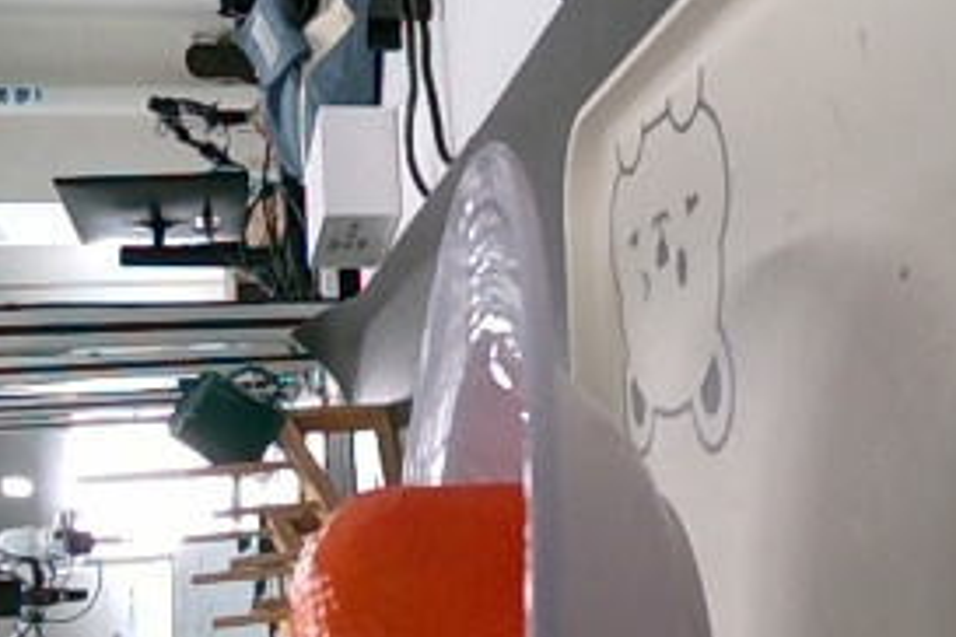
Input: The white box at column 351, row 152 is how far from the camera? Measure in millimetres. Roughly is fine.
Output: 1112
